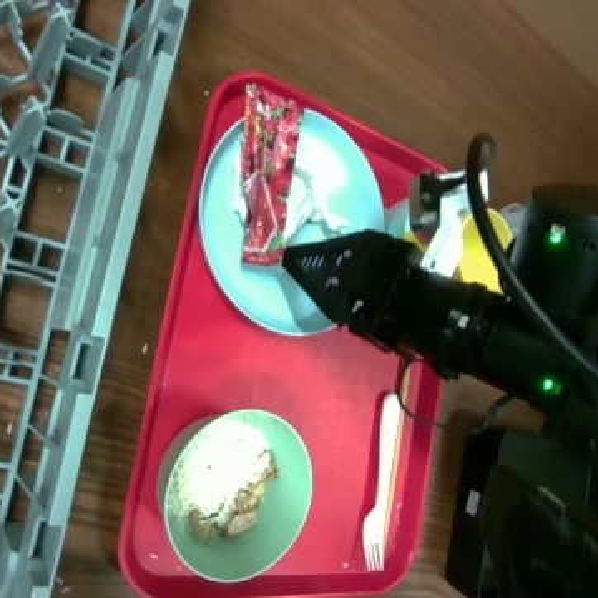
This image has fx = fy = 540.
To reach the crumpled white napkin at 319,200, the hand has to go right.
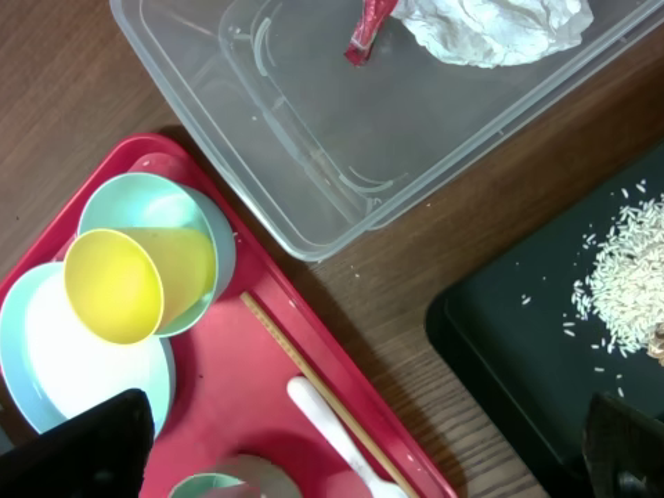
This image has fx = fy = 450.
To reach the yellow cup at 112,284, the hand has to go left.
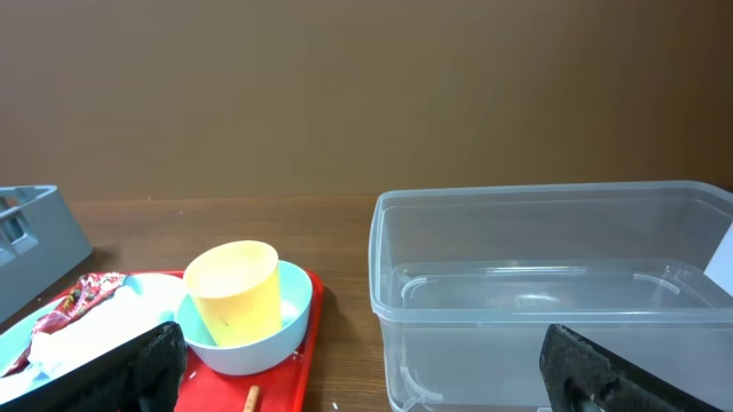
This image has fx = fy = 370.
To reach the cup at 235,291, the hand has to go left.
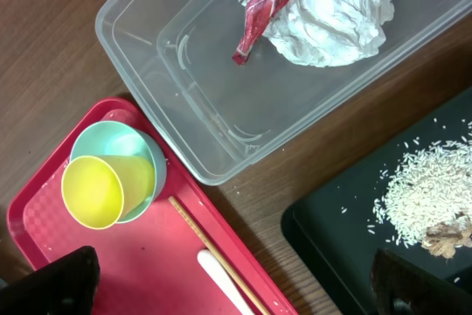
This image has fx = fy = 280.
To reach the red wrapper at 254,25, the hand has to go right.
